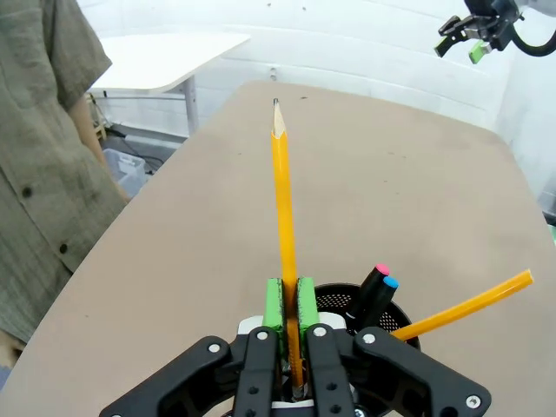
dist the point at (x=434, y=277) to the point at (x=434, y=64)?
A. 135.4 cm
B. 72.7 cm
A.
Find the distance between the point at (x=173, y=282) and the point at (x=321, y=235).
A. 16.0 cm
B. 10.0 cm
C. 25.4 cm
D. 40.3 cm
A.
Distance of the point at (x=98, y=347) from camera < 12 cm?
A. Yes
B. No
B.
